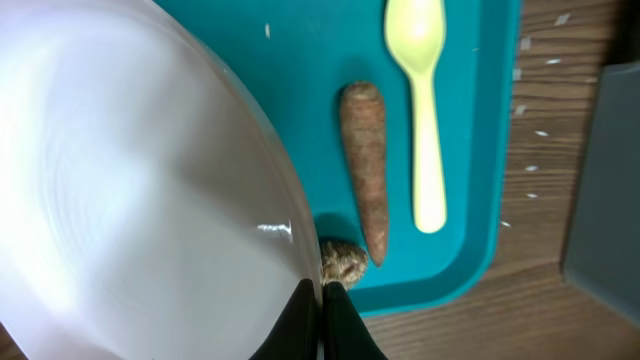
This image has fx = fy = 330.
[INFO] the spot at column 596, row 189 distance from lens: 22 centimetres
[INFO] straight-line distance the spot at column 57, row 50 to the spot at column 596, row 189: 31 centimetres
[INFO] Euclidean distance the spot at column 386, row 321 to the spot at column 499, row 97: 18 centimetres
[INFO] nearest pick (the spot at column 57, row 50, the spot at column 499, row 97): the spot at column 57, row 50
